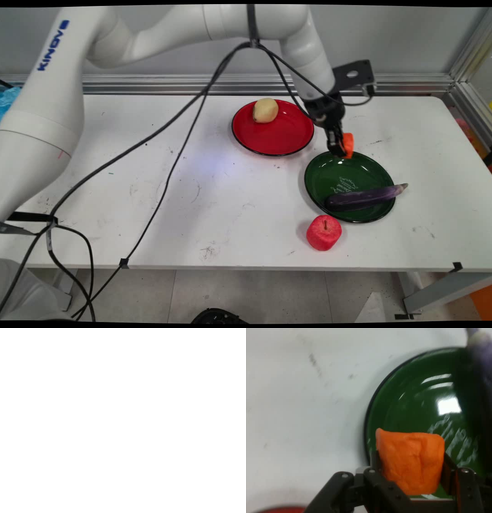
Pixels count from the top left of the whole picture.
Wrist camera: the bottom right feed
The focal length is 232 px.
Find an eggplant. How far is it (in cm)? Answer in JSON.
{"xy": [485, 361], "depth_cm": 26.0}
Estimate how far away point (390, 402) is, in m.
0.298
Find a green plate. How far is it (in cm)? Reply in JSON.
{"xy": [407, 401], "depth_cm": 30.4}
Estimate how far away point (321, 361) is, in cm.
33.3
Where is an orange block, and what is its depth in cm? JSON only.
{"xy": [411, 461], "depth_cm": 15.5}
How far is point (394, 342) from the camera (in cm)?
33.0
